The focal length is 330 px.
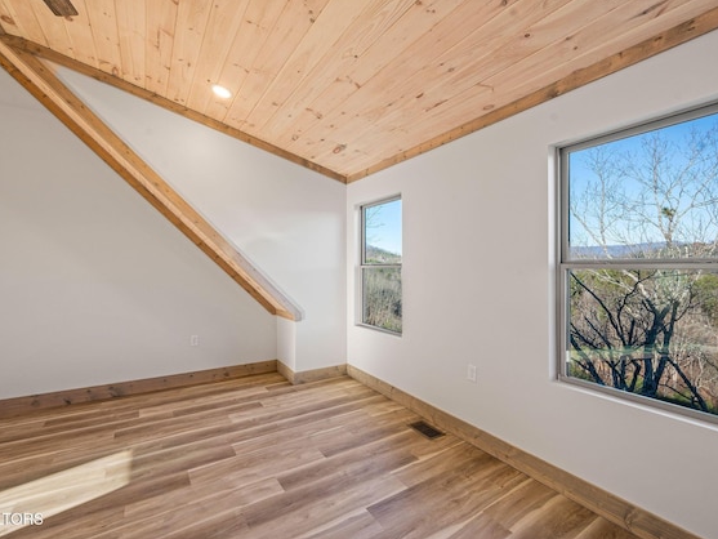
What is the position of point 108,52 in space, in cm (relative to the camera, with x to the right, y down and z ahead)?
(-166, -144, 207)

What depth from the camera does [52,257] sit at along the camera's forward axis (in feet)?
9.29

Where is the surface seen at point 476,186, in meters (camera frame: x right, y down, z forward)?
(0.82, -0.59, 2.39)

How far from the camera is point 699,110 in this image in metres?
1.58

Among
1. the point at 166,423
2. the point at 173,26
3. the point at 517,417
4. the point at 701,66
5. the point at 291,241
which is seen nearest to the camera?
the point at 701,66

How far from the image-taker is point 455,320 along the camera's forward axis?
255cm

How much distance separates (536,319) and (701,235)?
81cm

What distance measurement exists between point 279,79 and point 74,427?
306cm

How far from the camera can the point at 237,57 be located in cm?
192

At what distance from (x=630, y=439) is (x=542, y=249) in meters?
1.04

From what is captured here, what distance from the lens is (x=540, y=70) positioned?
1832 mm

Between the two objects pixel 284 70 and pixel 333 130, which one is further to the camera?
pixel 333 130

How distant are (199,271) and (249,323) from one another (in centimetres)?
83

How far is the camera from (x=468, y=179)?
96.0 inches

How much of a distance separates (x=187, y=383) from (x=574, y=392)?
3448 mm

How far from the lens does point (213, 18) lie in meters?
1.65

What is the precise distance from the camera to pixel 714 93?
57.8 inches

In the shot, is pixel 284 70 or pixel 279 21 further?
pixel 284 70

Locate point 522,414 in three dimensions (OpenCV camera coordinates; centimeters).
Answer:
(102, 91, 214)

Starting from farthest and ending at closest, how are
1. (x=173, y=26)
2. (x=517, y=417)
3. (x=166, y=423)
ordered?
(x=166, y=423)
(x=517, y=417)
(x=173, y=26)

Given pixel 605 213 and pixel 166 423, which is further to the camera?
pixel 166 423

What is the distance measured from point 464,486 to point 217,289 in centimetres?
297

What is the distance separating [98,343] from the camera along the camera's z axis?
3031 millimetres
